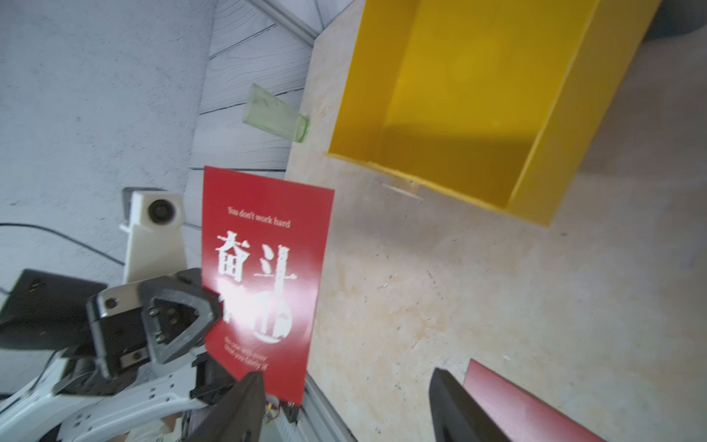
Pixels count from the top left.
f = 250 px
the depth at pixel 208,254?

0.180 m

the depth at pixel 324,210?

0.140 m

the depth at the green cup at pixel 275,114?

0.566 m

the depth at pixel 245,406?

0.076 m

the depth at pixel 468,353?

0.230 m

